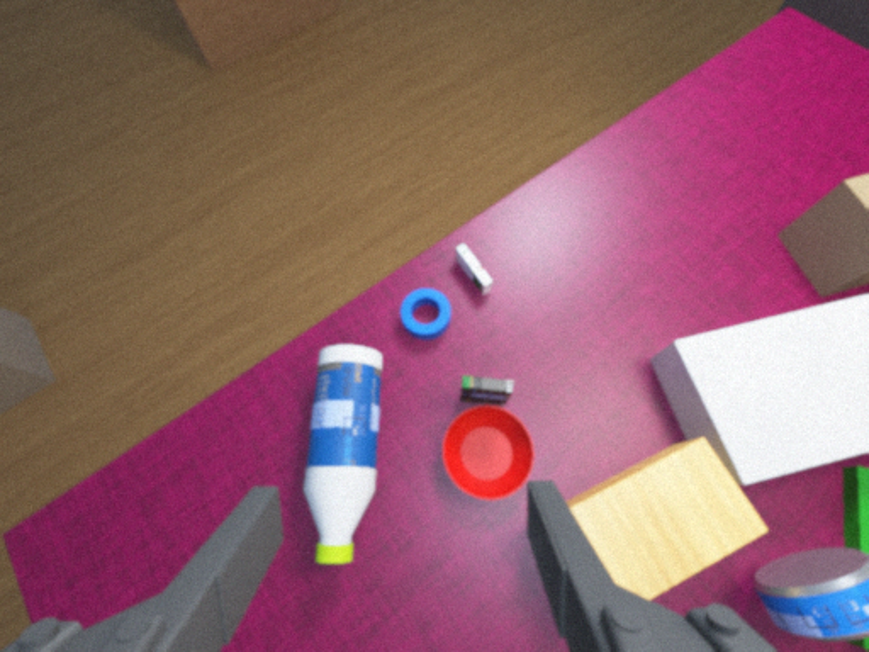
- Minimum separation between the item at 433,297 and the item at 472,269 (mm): 42
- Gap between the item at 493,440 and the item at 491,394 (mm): 6
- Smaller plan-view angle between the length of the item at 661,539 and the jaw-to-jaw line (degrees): 24
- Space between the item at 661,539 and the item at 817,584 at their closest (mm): 33
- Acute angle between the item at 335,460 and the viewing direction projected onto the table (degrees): 4
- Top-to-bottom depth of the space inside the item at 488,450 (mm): 19
